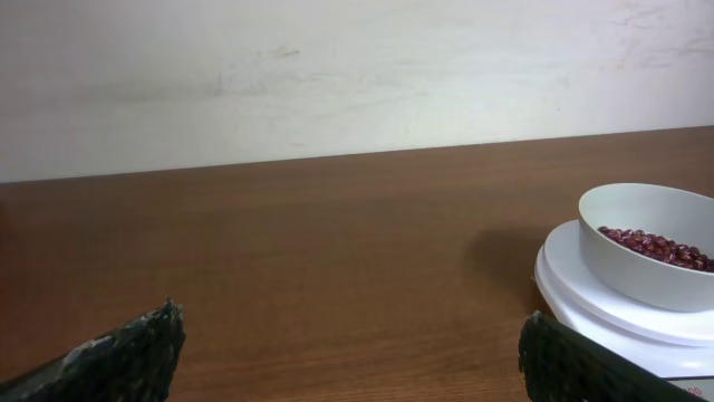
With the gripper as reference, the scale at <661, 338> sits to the right.
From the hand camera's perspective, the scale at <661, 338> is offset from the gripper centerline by 4.9 in down.
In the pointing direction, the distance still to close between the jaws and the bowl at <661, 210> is 8.3 in.
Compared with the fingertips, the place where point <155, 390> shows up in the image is lower.
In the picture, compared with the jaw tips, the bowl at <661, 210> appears higher.
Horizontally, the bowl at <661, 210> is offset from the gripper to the right.
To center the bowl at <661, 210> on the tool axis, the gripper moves 10.6 in right and 2.9 in down.
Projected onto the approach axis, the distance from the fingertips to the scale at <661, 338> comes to 4.5 in.
